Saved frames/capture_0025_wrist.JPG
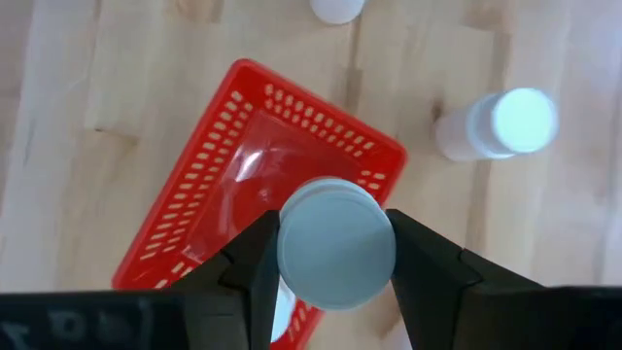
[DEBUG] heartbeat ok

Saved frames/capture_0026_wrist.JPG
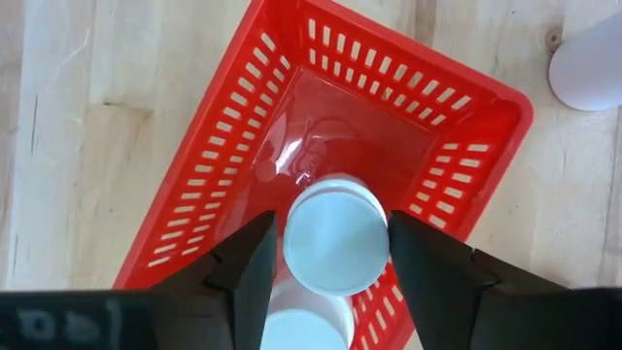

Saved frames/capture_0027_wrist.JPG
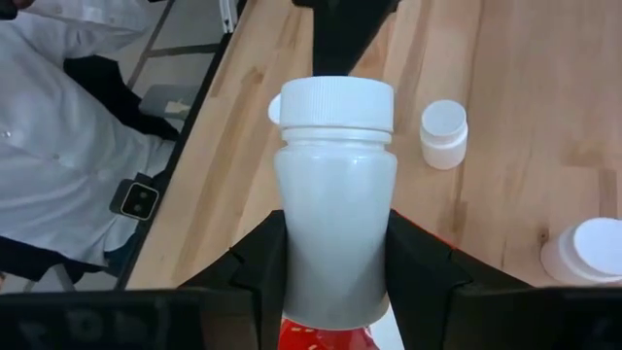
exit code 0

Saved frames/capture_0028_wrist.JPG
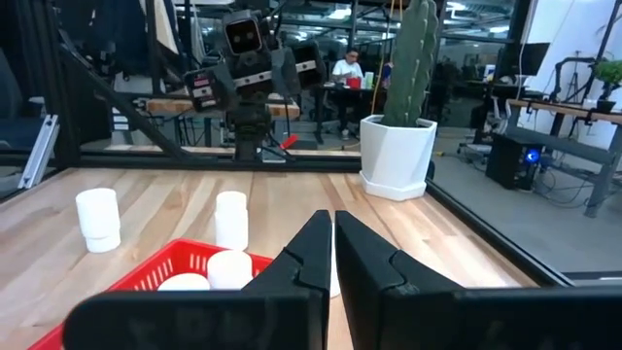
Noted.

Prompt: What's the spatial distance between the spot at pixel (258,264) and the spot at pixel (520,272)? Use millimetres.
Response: 334 millimetres.

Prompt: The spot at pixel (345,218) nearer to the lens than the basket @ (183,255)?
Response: Yep.

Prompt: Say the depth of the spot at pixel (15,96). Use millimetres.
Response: 2209 millimetres.

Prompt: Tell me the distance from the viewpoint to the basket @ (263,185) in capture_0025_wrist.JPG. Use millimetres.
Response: 233 millimetres.

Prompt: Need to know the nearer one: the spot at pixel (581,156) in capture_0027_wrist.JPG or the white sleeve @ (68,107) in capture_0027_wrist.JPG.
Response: The spot at pixel (581,156) in capture_0027_wrist.JPG.

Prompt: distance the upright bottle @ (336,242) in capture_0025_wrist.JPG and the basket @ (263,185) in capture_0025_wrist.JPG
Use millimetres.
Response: 150 millimetres.

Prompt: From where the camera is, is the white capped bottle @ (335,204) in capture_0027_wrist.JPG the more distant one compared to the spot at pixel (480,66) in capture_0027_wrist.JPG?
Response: Nope.

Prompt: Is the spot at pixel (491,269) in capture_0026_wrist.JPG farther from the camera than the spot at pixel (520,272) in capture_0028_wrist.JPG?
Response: Nope.

